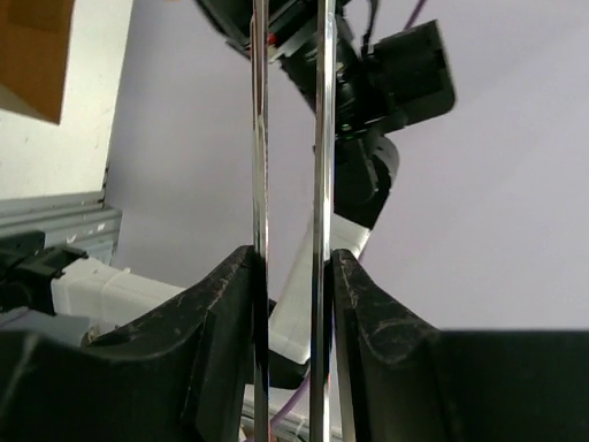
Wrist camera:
I need the depth offset of the point at (148, 44) relative to the point at (486, 50), please. (in cm)
12.8 cm.
Please report the distance between the lens and the point at (102, 375). (in cm)
4.6 cm.
the point at (358, 9) or the point at (1, 5) nearer to camera
The point at (1, 5).
distance camera the point at (392, 112)
(in cm)
36.1 cm.
